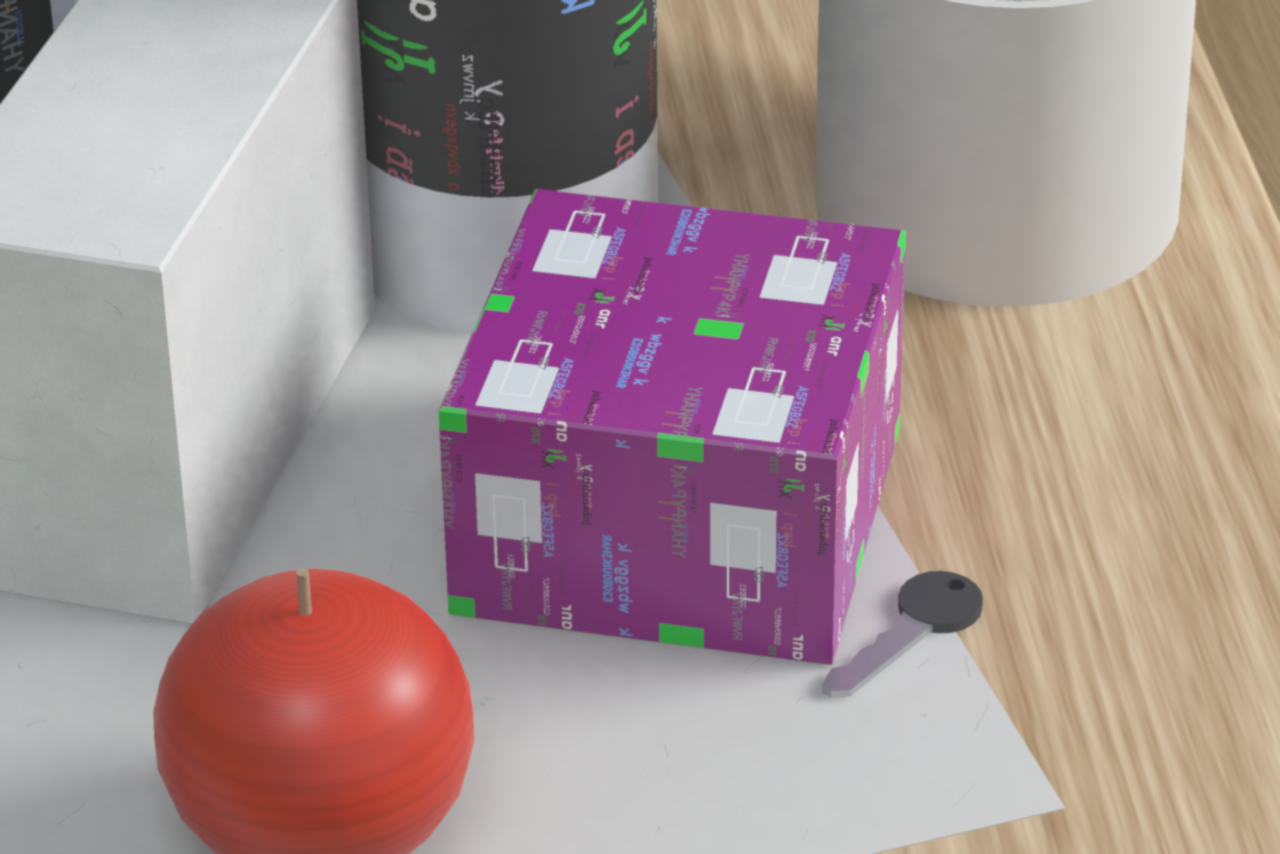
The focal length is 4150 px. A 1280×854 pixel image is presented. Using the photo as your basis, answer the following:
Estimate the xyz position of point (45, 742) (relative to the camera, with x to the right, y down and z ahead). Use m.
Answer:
(-0.127, 0.067, 0.888)

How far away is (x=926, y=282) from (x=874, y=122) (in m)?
0.043

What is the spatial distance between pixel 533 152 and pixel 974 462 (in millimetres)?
126

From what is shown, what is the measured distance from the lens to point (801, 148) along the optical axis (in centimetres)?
107.3

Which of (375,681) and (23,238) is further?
(23,238)

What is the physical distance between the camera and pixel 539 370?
0.897 m

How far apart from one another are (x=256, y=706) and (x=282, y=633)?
17mm

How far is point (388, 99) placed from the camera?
978 mm

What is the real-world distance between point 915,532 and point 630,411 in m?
0.092

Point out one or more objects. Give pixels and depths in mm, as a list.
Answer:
- box (674, 425): 880 mm

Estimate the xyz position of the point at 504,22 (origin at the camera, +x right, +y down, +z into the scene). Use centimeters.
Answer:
(-3.1, -9.3, 95.4)

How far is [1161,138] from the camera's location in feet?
3.306

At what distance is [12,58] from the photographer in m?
0.989

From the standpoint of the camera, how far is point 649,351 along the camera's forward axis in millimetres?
902

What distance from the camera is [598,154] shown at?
0.986 m

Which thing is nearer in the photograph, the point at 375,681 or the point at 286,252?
the point at 375,681

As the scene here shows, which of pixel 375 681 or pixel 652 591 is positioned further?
pixel 652 591

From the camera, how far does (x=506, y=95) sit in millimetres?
966
